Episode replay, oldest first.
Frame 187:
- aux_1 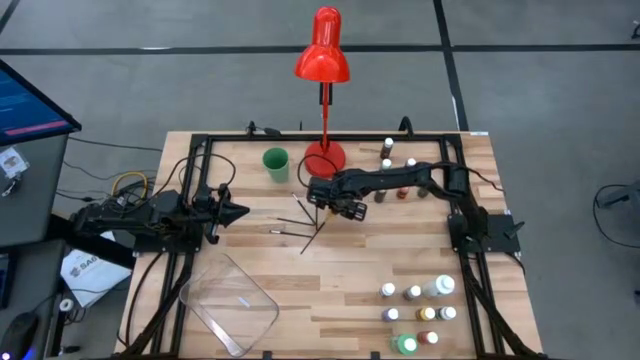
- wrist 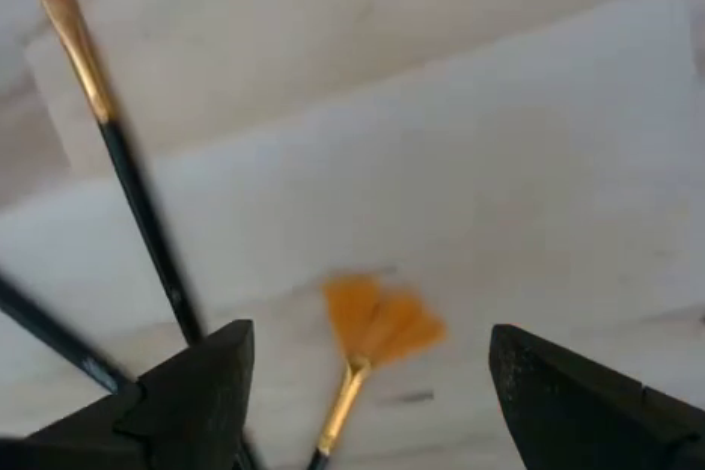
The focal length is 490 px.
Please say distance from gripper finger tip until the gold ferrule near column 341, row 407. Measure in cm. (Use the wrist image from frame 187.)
~3.9 cm
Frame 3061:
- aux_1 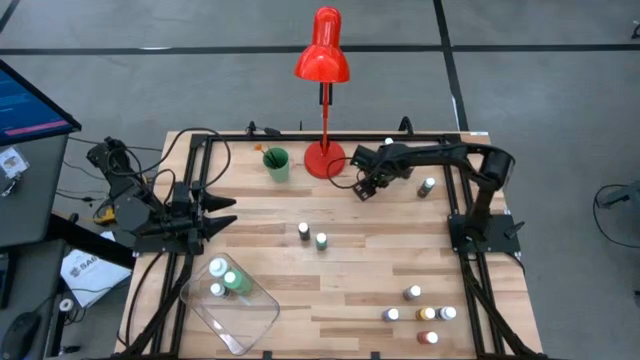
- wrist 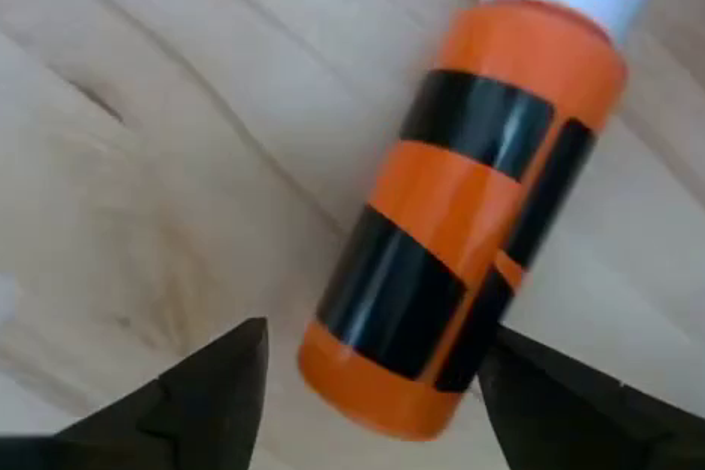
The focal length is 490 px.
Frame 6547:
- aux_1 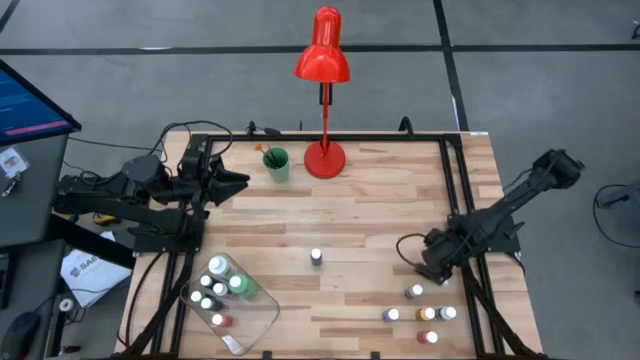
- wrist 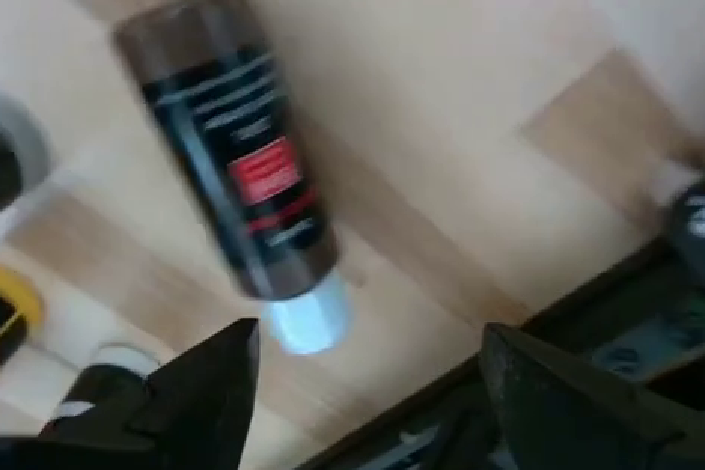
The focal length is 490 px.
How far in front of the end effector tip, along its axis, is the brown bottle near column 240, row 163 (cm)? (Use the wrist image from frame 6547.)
~2.0 cm
